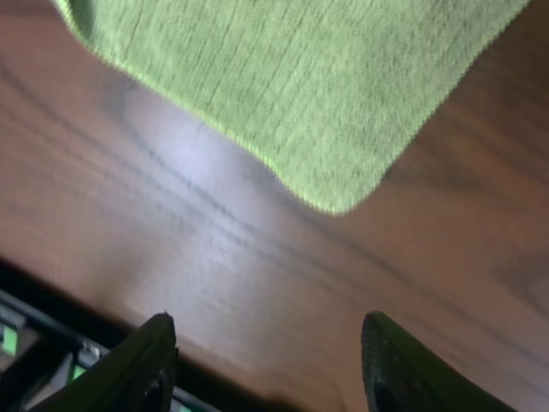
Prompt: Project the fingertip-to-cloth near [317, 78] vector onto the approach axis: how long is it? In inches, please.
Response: 4.5 in.

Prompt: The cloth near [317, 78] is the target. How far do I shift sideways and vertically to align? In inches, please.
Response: Move 1.0 in to the right and 2.1 in up to align with the cloth near [317, 78].

